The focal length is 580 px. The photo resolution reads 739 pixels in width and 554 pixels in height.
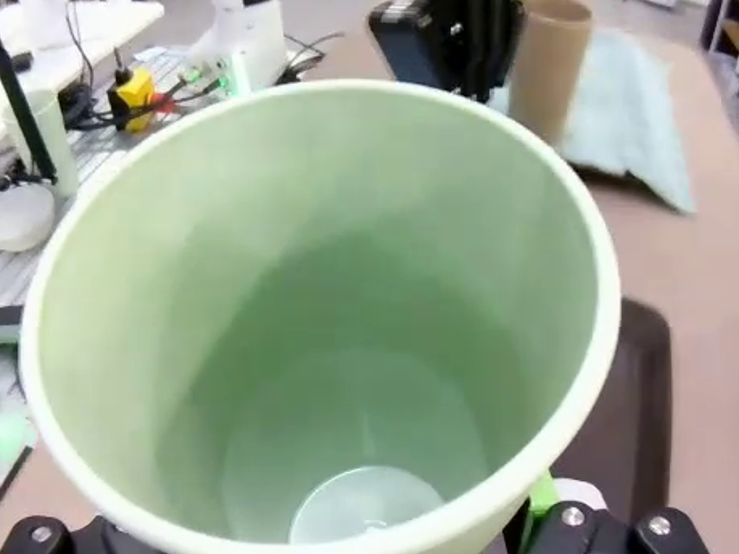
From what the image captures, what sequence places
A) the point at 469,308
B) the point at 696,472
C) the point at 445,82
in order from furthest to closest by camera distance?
the point at 696,472, the point at 445,82, the point at 469,308

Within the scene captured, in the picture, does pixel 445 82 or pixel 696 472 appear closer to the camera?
pixel 445 82

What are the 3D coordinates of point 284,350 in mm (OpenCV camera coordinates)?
(-21, 18, 145)

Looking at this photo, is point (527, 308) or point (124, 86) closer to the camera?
point (527, 308)

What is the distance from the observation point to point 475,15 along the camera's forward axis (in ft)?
0.871

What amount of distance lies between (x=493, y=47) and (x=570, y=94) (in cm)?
33.2

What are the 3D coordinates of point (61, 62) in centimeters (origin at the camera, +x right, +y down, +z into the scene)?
(-60.3, -42.3, 98.6)

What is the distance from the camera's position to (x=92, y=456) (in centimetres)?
7.5

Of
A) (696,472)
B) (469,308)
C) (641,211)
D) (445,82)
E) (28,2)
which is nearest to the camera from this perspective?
(469,308)

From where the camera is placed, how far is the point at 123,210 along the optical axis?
0.321 ft

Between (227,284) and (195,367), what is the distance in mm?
20

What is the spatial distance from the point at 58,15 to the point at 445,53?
3.140ft

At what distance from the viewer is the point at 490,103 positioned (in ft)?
2.268

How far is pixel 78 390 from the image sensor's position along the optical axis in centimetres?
8.2

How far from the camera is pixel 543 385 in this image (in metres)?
0.100

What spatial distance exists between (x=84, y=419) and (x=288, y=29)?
309.6cm

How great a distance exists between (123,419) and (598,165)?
60.3 cm

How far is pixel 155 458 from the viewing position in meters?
0.104

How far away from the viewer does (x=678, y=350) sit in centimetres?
45.5

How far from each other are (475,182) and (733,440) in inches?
16.78

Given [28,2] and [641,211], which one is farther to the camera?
[28,2]

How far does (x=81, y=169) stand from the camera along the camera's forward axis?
84.4 centimetres

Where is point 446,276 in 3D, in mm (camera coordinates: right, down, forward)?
(17, 0, 125)
